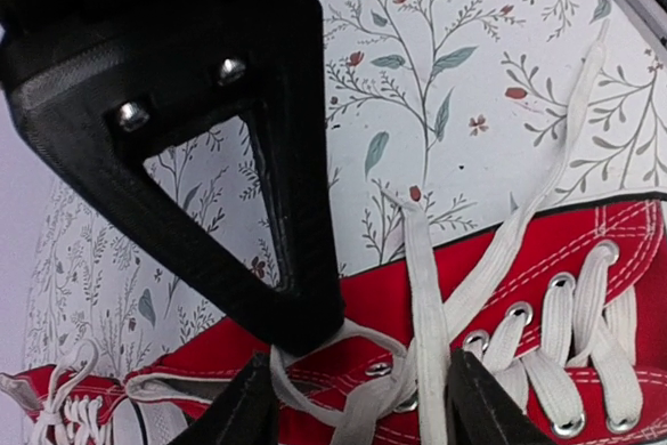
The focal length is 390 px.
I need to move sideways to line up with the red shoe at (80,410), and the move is 7.1 inches left.
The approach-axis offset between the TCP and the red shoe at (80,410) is 1.0 inches.
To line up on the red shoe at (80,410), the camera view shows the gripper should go down.
